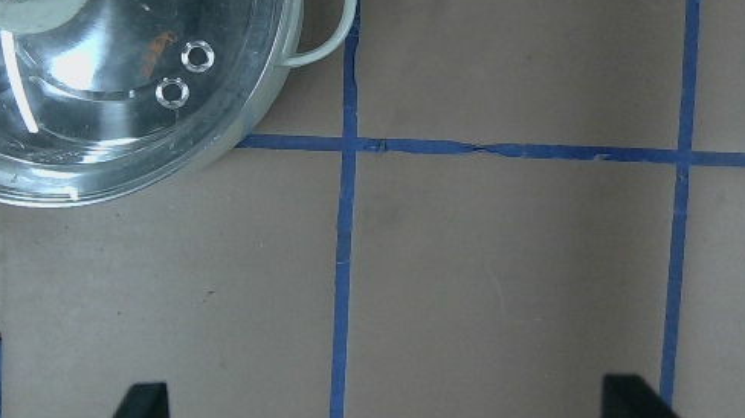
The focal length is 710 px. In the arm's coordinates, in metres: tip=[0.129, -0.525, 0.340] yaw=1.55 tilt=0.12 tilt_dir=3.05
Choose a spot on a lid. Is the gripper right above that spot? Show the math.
Lid: pixel (112, 75)
Spot straight below the gripper: (344, 223)
Gap right in the picture ≈ -0.130 m
Gap up in the picture ≈ 0.097 m
Picture right, in the arm's axes = (cos(yaw), sin(yaw)) = (cos(1.55), sin(1.55)) = (0.021, 1.000)
Picture up, in the arm's axes = (-sin(yaw), cos(yaw)) = (-1.000, 0.021)
Move = gap right × picture right + gap up × picture up = -0.130 × (0.021, 1.000) + 0.097 × (-1.000, 0.021) = (-0.100, -0.128) m
Target = tip + move = (0.129, -0.525) + (-0.100, -0.128) = (0.029, -0.653) m
Length of the move = √((-0.100)² + (-0.128)²) = 0.162 m
Lined up (within 0.02 m)? 0.162 ≥ 0.02, so no
